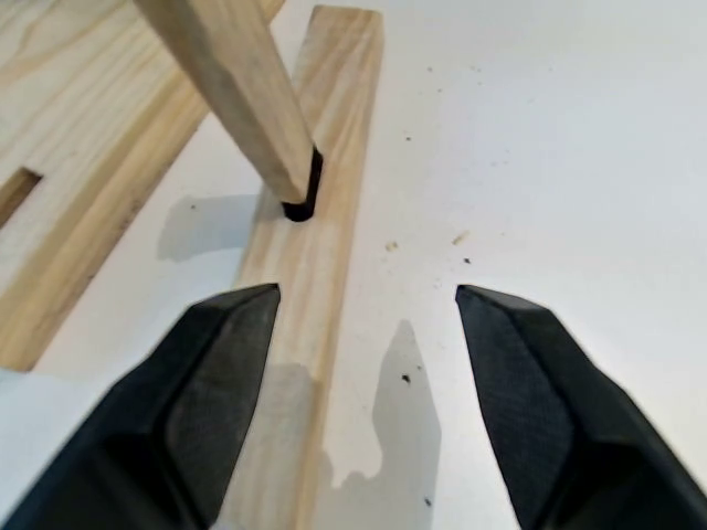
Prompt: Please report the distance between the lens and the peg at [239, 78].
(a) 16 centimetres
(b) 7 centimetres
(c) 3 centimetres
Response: b

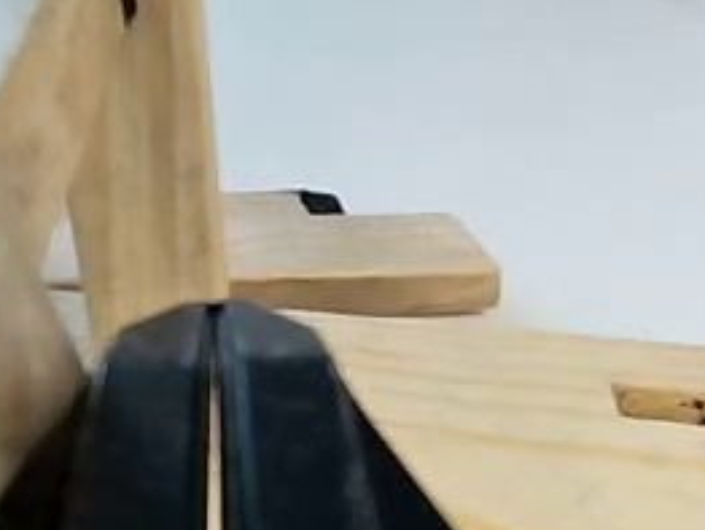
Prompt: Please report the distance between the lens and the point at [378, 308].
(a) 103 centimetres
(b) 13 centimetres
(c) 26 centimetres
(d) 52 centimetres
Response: c

